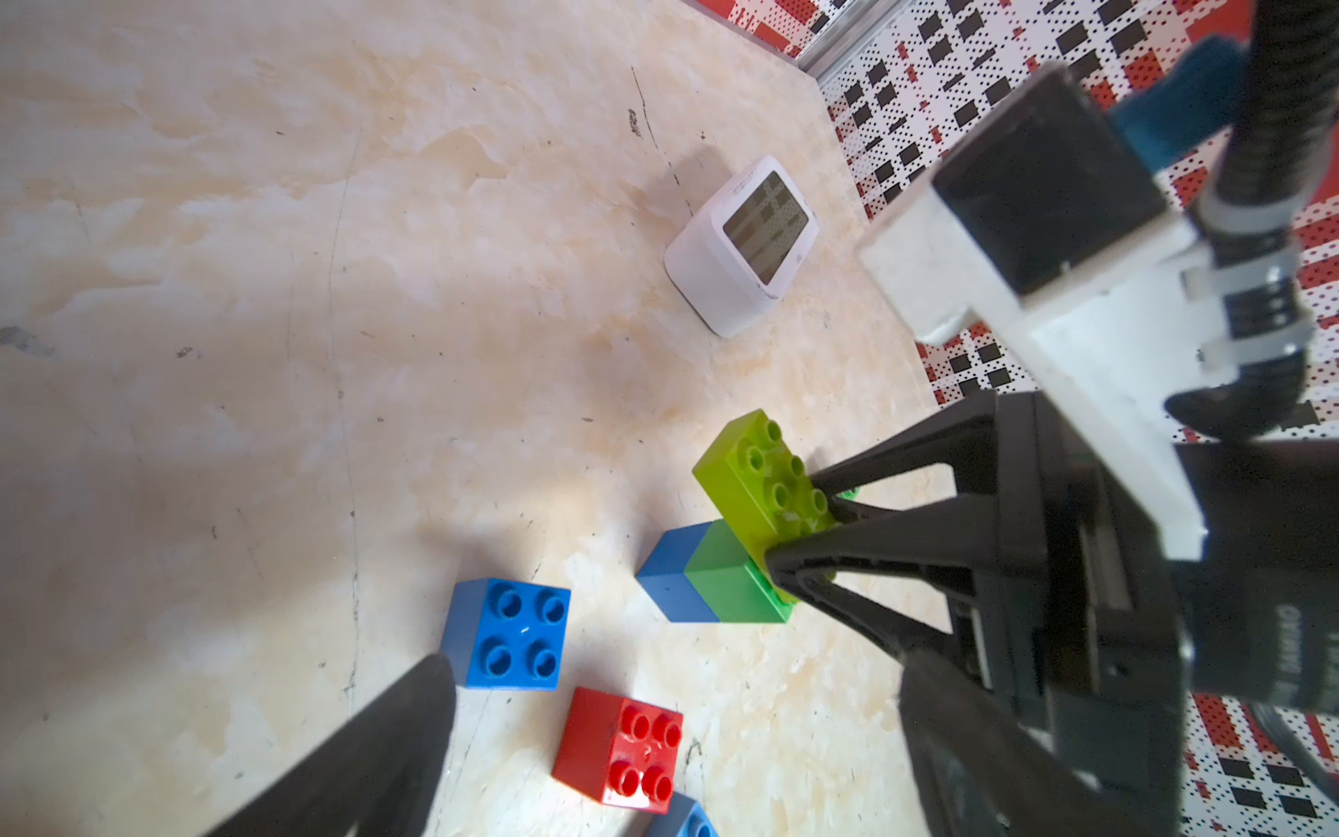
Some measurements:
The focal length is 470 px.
[request] What's the span of the blue square brick at column 507, row 632 along its longest direction (centimetres)? No need to be exact.
[reply] Best guess, 4 cm.
[request] I want to know how far the green square brick at column 730, row 587 is from the camera. Answer in centimetres. No need to be exact.
[reply] The depth is 20 cm.
[request] What's the straight distance from the blue square brick at column 507, row 632 over to the red square brick at column 618, row 748 (centimetres)? No need to be exact.
[reply] roughly 6 cm
